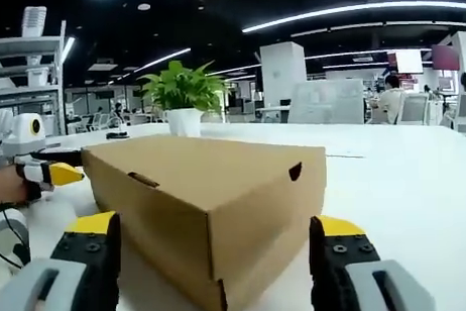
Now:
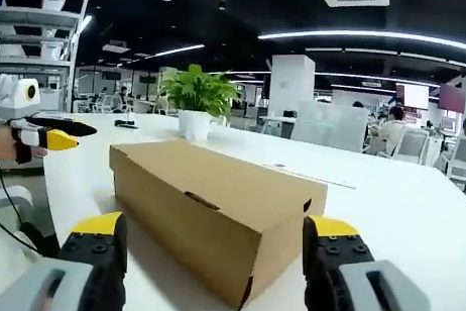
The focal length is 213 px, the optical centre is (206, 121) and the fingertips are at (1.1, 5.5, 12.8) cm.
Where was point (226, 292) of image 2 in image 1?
[205, 302]
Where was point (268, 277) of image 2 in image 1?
[259, 277]
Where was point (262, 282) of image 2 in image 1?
[251, 284]
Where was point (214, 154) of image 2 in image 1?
[190, 139]
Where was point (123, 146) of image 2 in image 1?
[94, 147]
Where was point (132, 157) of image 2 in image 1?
[98, 154]
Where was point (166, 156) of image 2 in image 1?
[135, 148]
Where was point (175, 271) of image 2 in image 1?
[156, 285]
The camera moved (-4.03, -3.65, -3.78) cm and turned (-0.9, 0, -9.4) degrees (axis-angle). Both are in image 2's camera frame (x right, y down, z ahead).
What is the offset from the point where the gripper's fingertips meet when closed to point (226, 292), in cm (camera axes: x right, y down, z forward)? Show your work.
Same point in image 1: (205, 302)
Lens distortion: too large to triangulate
Depth: about 14.8 cm
Right of the camera: about 1.8 cm
Down from the camera: about 15.7 cm
From the fingertips = (right, down, depth) - fingertips = (1.8, 15.7, 14.8) - (1.1, 5.5, 12.8) = (0.7, 10.2, 2.0) cm
Would closing now pinch that exact spot? no
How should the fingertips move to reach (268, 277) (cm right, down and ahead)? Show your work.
Same point in image 1: (259, 277)
Lens distortion: too large to triangulate
Depth: about 15.6 cm
Right of the camera: about 5.9 cm
Down from the camera: about 14.8 cm
From the fingertips = (right, down, depth) - fingertips = (5.9, 14.8, 15.6) - (1.1, 5.5, 12.8) = (4.8, 9.3, 2.8) cm
Would closing now pinch that exact spot? no
